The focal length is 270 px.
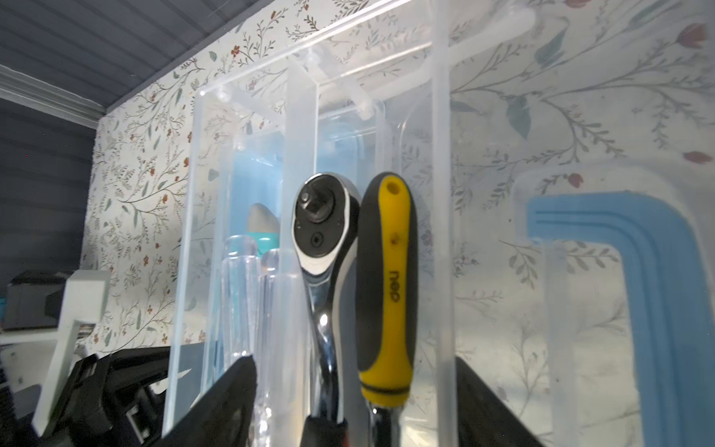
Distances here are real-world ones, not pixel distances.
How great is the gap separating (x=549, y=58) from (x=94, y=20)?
67.0cm

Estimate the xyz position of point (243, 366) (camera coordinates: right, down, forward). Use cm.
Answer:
(-3.7, 4.3, 8.6)

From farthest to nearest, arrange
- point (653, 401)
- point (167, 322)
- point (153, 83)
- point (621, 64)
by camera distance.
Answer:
point (153, 83) → point (167, 322) → point (621, 64) → point (653, 401)

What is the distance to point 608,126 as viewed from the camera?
0.187 m

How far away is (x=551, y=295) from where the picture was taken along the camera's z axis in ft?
0.626

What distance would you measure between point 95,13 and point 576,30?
2.185 feet

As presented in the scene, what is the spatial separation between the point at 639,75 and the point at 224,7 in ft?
1.751

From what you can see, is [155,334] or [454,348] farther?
[155,334]

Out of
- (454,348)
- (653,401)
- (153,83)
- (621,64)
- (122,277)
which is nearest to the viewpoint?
(454,348)

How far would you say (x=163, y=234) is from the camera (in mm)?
432

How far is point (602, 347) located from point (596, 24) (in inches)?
8.24

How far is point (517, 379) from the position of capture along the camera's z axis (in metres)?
0.194

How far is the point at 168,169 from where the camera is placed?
0.448 metres

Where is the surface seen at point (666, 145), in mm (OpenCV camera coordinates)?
(193, -46, 173)

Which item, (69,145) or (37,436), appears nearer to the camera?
(37,436)

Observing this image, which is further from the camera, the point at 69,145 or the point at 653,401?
the point at 69,145

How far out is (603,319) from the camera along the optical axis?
0.581 feet

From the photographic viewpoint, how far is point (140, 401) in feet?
0.650

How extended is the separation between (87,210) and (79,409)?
0.678m

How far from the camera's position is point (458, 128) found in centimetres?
23.3

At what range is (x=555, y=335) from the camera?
18.8 centimetres

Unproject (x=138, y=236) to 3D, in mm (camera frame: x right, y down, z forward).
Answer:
(-396, 22, 471)

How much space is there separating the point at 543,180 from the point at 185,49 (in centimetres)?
63.0
